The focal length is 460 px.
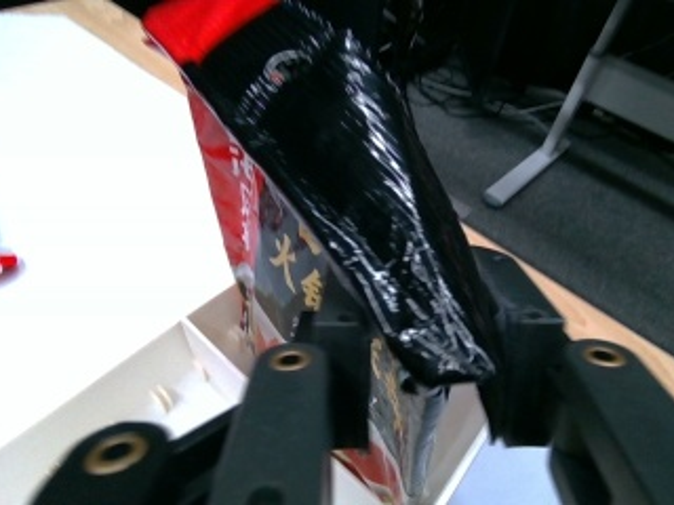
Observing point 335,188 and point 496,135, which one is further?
point 496,135

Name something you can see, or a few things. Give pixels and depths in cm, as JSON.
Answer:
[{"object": "black snack bag", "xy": [354, 200], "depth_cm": 7.7}]

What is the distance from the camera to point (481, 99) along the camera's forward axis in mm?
1636

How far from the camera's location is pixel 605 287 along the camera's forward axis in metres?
1.237

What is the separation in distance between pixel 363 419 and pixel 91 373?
23.4 centimetres

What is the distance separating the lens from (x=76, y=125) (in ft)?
1.329

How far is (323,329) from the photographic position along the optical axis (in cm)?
7.7

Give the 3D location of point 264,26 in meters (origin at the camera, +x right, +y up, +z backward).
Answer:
(-0.014, 0.044, -0.089)

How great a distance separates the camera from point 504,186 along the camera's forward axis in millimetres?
1431

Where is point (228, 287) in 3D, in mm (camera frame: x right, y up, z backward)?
(-55, -18, -241)

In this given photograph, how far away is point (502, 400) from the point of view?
7.6cm

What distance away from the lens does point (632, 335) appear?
318 mm

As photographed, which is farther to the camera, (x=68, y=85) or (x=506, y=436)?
(x=68, y=85)

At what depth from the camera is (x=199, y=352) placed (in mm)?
241

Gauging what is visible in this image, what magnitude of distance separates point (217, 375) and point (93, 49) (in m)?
0.409

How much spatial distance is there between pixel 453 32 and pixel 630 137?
2.783 ft

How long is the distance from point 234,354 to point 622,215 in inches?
61.25

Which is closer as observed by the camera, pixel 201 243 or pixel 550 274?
pixel 201 243
